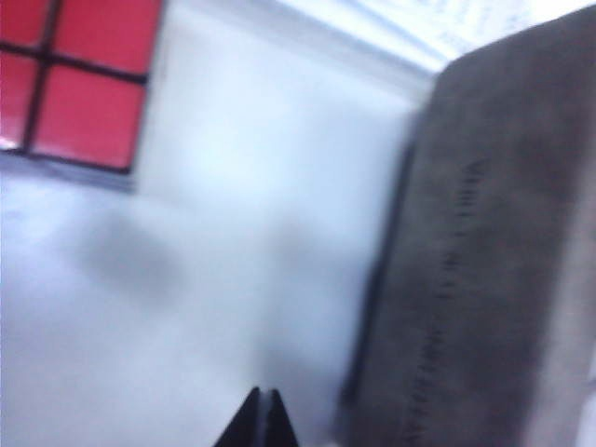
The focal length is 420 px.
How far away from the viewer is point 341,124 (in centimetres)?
16.4

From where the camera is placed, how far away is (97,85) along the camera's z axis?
84mm

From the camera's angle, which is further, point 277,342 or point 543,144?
point 277,342

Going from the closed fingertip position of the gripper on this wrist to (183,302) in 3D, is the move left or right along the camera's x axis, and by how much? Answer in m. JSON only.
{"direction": "left", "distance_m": 0.033}

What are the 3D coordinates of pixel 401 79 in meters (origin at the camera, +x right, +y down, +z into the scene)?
(0.039, -0.059, 0.172)

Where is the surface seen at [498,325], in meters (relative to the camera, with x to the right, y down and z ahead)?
(0.047, 0.025, 0.103)

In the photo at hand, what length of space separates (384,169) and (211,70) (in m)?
0.075

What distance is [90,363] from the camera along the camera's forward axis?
13.6 cm

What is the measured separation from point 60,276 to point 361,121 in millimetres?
119

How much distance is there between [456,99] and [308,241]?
0.232ft

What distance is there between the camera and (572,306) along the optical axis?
9.3cm

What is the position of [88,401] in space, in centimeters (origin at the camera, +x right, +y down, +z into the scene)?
(-7.0, 5.7, 13.5)

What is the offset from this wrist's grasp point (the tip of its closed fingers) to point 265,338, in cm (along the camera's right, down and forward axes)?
(-0.6, 0.4, 6.0)

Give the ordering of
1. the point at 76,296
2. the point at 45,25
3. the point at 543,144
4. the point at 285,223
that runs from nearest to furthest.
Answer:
1. the point at 45,25
2. the point at 543,144
3. the point at 76,296
4. the point at 285,223

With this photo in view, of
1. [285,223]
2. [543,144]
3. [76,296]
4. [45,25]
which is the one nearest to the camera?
[45,25]

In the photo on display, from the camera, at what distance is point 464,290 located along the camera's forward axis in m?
0.116

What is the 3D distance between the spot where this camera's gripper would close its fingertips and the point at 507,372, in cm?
5.6

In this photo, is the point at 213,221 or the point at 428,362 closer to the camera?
the point at 428,362

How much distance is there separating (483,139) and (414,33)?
0.068m

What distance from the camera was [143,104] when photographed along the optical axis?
8.8cm

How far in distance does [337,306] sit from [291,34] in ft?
0.340

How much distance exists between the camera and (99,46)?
0.084 m

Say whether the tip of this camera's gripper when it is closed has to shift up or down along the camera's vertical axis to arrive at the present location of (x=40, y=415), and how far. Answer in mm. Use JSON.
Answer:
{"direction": "down", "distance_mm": 21}

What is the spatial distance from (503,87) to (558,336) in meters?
0.069

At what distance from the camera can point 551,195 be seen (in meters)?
0.100

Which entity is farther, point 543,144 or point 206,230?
point 206,230

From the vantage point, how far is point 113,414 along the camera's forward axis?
0.138 meters
